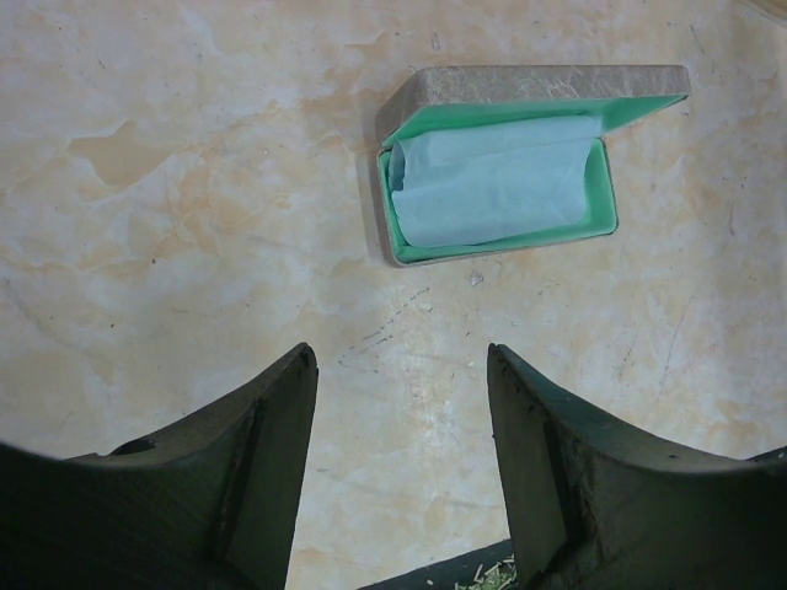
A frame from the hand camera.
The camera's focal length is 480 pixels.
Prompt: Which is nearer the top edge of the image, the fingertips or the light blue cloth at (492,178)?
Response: the light blue cloth at (492,178)

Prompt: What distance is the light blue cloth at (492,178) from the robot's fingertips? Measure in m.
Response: 0.178

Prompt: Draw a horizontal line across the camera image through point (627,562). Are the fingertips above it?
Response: yes

